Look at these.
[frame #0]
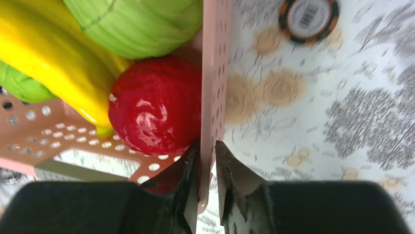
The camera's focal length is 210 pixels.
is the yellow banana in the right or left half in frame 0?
Left
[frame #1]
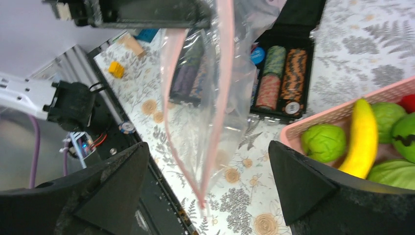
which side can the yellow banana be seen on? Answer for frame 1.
Right
